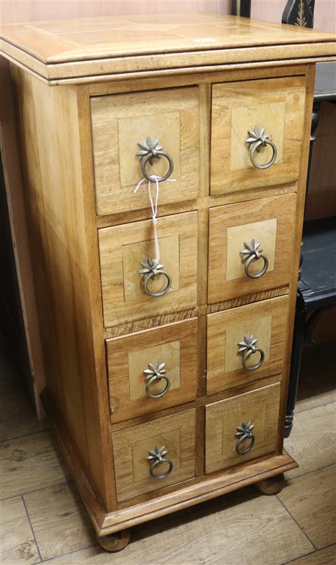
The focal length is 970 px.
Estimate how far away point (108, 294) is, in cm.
164.9
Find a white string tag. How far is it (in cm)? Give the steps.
Position in the image: (154, 209)
Edge pixels: (152, 175), (157, 264)
Apparent size = sqrt((157 - 152)**2 + (264 - 175)**2) = 89 px
Physical size ~ 14.7 cm
Distance = focal length * physical size / apparent size = 970 * 14.7 / 89 = 160.2 cm
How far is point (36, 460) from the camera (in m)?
2.127
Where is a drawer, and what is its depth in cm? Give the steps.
Position in the image: (136, 128)
Edge pixels: (103, 214), (180, 88)
Apparent size = sqrt((180 - 103)**2 + (214 - 88)**2) = 148 px
Physical size ~ 23.6 cm
Distance = focal length * physical size / apparent size = 970 * 23.6 / 148 = 154.7 cm
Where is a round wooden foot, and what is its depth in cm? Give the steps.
Position in the image: (115, 540)
Edge pixels: (99, 545), (130, 536)
Apparent size = sqrt((130 - 99)**2 + (545 - 536)**2) = 32 px
Physical size ~ 6.2 cm
Distance = focal length * physical size / apparent size = 970 * 6.2 / 32 = 187.9 cm
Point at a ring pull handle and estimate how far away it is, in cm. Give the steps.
Position in the image: (152, 154)
Edge pixels: (146, 138), (164, 180)
Apparent size = sqrt((164 - 146)**2 + (180 - 138)**2) = 46 px
Physical size ~ 7.4 cm
Distance = focal length * physical size / apparent size = 970 * 7.4 / 46 = 156.0 cm
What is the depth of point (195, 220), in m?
1.666
